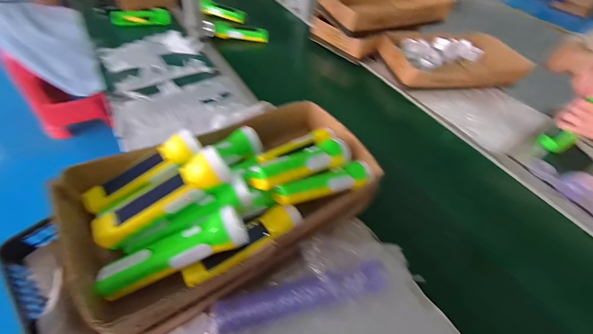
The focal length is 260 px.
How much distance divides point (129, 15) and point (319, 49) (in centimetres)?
62.6

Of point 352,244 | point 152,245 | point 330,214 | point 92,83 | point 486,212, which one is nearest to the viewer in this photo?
point 152,245

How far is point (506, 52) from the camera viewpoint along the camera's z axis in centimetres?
88.7

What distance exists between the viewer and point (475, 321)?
1.912ft

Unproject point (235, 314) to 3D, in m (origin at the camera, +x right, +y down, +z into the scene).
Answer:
(-0.085, 0.203, 0.359)

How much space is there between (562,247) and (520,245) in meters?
0.07

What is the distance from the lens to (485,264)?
2.010 ft

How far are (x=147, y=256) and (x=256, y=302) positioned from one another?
16.3cm

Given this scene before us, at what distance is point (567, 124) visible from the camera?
0.62 meters

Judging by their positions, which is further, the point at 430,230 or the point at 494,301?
the point at 430,230

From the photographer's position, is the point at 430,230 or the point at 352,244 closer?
the point at 352,244

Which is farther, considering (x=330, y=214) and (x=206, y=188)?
(x=330, y=214)

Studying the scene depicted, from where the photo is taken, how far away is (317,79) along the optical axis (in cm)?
107.1

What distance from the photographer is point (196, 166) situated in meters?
0.32

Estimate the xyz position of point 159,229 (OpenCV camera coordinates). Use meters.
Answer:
(-0.171, 0.077, 0.323)

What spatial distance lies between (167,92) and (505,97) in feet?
3.27

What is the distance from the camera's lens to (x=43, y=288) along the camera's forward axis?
741 millimetres

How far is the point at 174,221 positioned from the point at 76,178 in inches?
5.23

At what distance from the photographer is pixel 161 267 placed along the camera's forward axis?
295 millimetres

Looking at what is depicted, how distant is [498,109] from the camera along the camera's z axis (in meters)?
0.77

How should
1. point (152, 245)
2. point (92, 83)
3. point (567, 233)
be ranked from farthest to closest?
point (92, 83) > point (567, 233) > point (152, 245)

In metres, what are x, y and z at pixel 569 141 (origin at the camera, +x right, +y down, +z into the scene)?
(0.682, -0.064, 0.649)

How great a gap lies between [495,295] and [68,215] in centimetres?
81.6
